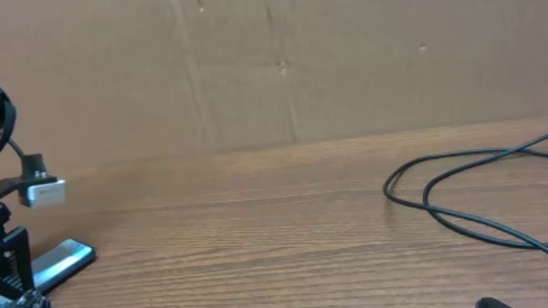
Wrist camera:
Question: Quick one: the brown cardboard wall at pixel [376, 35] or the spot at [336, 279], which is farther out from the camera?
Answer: the brown cardboard wall at pixel [376, 35]

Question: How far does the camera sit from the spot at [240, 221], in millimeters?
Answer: 484 millimeters

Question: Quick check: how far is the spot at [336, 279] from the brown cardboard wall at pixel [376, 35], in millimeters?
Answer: 338 millimeters

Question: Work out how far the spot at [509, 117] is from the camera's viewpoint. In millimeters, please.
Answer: 559 millimeters

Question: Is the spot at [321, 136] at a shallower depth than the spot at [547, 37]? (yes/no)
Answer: no

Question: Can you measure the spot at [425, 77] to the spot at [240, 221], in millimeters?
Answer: 310 millimeters

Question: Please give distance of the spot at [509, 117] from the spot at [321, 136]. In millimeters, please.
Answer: 252 millimeters

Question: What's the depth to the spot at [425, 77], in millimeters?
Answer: 566 millimeters

